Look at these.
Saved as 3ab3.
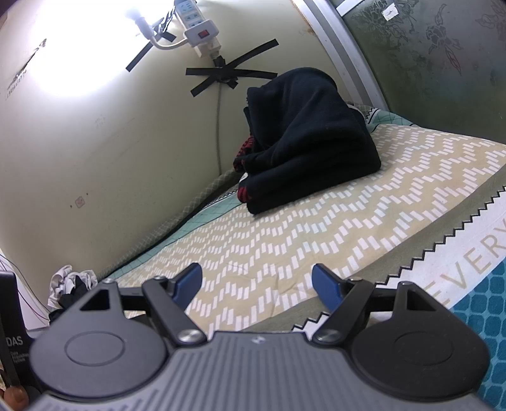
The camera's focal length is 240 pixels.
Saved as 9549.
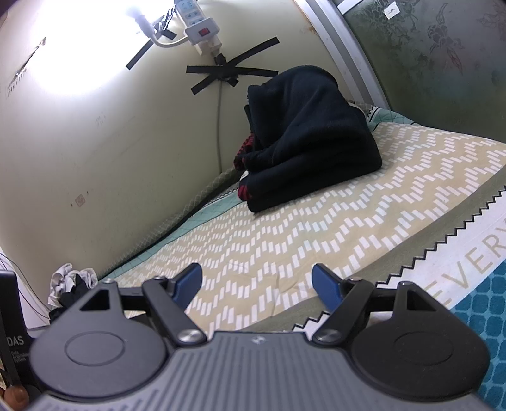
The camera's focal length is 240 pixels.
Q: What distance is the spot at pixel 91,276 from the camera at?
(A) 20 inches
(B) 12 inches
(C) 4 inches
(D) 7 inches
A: (A) 20 inches
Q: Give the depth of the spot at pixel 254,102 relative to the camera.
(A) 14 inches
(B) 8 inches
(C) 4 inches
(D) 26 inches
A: (A) 14 inches
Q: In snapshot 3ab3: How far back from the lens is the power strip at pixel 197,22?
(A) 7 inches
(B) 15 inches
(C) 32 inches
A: (B) 15 inches
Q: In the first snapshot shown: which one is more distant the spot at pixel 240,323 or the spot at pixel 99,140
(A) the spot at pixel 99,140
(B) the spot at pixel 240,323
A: (A) the spot at pixel 99,140
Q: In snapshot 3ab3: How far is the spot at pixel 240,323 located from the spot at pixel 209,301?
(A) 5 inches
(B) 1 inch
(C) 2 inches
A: (C) 2 inches
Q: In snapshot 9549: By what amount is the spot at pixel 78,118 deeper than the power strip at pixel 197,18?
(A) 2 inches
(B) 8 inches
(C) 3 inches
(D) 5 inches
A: (C) 3 inches
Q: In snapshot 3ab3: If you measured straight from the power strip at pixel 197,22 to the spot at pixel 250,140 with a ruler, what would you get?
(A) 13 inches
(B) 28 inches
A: (A) 13 inches
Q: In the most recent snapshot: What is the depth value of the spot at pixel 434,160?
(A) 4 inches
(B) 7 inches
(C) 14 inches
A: (B) 7 inches
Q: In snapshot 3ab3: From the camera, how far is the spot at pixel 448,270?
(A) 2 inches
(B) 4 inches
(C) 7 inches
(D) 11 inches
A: (B) 4 inches
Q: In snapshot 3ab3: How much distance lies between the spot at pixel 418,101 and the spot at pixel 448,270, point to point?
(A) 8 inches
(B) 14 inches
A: (B) 14 inches
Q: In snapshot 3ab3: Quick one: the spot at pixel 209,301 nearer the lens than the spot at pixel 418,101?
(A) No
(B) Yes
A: (B) Yes
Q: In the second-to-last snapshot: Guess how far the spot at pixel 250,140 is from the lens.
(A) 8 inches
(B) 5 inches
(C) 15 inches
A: (C) 15 inches
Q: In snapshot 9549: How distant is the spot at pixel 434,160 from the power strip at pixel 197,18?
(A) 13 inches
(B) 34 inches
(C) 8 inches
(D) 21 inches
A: (D) 21 inches
